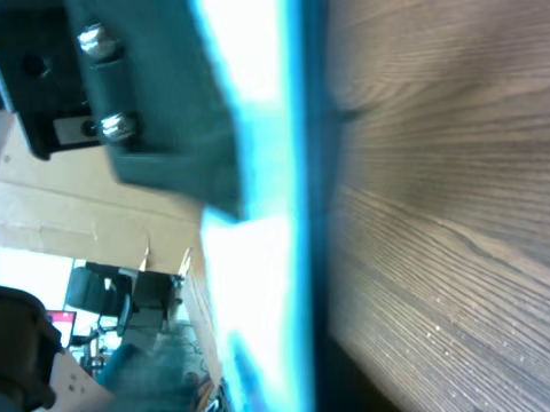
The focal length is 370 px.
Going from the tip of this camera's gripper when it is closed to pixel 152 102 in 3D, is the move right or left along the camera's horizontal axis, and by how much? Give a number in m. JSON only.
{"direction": "left", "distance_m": 0.027}

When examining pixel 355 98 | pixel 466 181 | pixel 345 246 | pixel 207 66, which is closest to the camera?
pixel 207 66

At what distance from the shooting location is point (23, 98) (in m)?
0.121

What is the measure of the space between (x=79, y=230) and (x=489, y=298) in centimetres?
85.4

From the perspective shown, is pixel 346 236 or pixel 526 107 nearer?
pixel 526 107

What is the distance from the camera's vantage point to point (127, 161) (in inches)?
3.87

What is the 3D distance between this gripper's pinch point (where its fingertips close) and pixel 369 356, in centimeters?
30.9

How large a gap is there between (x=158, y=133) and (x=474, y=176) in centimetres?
29.0

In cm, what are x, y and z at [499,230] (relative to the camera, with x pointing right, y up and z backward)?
(16.8, -1.8, -28.4)

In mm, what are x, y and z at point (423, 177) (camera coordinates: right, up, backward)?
(140, 27, -356)

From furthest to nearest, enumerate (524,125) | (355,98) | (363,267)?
(355,98), (363,267), (524,125)

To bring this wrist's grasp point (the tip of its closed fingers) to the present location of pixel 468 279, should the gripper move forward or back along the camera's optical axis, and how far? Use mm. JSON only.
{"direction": "forward", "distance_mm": 201}

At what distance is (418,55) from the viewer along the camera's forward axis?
39.4cm

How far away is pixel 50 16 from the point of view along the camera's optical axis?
0.355 ft

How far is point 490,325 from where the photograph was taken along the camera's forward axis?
0.274 m

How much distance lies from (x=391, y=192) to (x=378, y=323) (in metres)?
0.131

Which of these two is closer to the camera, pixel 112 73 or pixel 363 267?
pixel 112 73

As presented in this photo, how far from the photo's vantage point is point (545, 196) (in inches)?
10.29

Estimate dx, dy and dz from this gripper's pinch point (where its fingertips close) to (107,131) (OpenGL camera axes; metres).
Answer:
(-0.041, 0.054, -0.002)

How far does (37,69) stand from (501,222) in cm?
30.3

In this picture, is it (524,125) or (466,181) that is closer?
(524,125)

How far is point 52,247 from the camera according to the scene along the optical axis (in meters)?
0.851

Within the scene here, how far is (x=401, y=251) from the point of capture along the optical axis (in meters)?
0.359

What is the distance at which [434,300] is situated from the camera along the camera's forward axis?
12.53 inches

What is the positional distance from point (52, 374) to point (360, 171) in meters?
0.357

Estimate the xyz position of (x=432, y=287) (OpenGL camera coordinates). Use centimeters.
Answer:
(13.4, -7.0, -32.2)

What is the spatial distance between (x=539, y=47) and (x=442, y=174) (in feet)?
0.383
